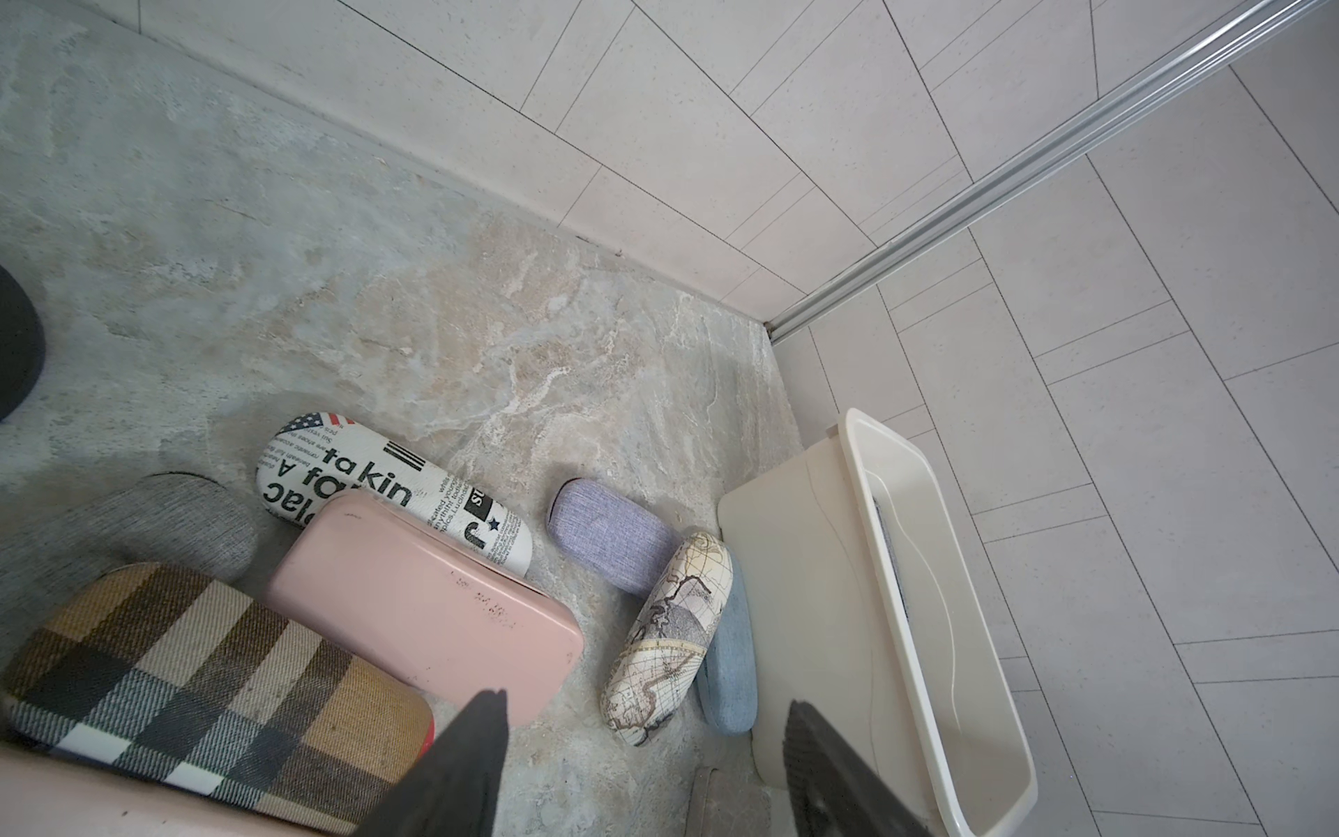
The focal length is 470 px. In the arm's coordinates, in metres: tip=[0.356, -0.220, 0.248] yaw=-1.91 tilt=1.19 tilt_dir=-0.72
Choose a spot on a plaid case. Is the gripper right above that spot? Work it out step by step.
Plaid case: pixel (169, 681)
Going straight down, the gripper lands at: (366, 736)
Gap right in the picture ≈ -0.076 m
Gap up in the picture ≈ 0.014 m
Picture right, in the arm's axes = (cos(yaw), sin(yaw)) = (cos(-1.91), sin(-1.91)) = (-0.333, -0.943)
Picture up, in the arm's axes = (-sin(yaw), cos(yaw)) = (0.943, -0.333)
Move = gap right × picture right + gap up × picture up = -0.076 × (-0.333, -0.943) + 0.014 × (0.943, -0.333) = (0.039, 0.067) m
Goal = tip + move = (0.356, -0.220) + (0.039, 0.067) = (0.395, -0.153) m
Distance to move = √(0.039² + 0.067²) = 0.078 m
Lined up (within 0.02 m)? 0.078 ≥ 0.02, so no
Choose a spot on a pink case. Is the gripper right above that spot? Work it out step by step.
Pink case: pixel (434, 614)
Going straight down, the gripper lands at: (366, 736)
Gap right in the picture ≈ 0.016 m
Gap up in the picture ≈ 0.052 m
Picture right, in the arm's axes = (cos(yaw), sin(yaw)) = (cos(-1.91), sin(-1.91)) = (-0.333, -0.943)
Picture up, in the arm's axes = (-sin(yaw), cos(yaw)) = (0.943, -0.333)
Move = gap right × picture right + gap up × picture up = 0.016 × (-0.333, -0.943) + 0.052 × (0.943, -0.333) = (0.044, -0.032) m
Goal = tip + move = (0.356, -0.220) + (0.044, -0.032) = (0.400, -0.252) m
Distance to move = √(0.044² + (-0.032)²) = 0.054 m
Lined up (within 0.02 m)? 0.054 ≥ 0.02, so no
